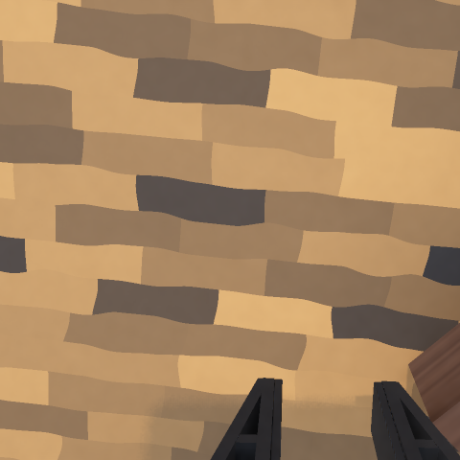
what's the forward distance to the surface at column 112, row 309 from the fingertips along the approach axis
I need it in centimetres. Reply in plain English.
2.7 centimetres along the approach axis.
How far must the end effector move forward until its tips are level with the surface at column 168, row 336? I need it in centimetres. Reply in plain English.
That'd be 2.7 centimetres.
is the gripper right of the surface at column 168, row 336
yes
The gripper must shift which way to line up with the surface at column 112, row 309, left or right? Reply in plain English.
I'm going with left.
